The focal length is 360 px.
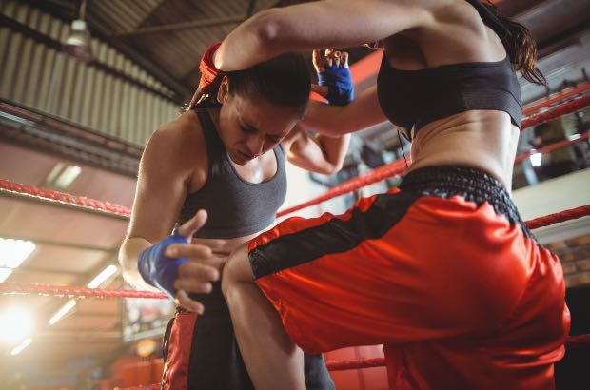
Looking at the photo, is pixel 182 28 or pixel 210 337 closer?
pixel 210 337

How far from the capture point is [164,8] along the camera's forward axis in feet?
17.2

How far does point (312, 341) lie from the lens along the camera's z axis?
2.30ft

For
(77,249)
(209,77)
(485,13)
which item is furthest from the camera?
(77,249)

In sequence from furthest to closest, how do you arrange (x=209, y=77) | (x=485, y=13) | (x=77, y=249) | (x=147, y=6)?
(x=77, y=249)
(x=147, y=6)
(x=209, y=77)
(x=485, y=13)

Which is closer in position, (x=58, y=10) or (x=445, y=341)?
(x=445, y=341)

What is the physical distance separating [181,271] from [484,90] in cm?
71

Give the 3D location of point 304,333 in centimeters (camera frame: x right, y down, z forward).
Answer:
(2, 27, 70)

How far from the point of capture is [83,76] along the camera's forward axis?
5355 mm

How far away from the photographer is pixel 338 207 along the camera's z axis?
652 cm

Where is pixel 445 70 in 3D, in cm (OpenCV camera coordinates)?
(33, -27, 79)

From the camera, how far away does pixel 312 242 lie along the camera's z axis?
0.69 meters

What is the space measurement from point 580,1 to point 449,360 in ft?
11.1

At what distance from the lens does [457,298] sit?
1.90ft

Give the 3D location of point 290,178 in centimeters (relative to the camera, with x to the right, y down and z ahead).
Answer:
(-6, -22, 468)

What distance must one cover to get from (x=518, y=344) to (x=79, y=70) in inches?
247

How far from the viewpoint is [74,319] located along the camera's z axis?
7609 millimetres

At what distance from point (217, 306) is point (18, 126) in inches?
177

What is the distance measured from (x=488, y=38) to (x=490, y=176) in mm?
350

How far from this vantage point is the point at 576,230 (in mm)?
3676

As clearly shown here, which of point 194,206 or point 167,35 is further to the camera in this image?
point 167,35

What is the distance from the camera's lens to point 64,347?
741 cm

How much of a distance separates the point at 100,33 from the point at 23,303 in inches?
205
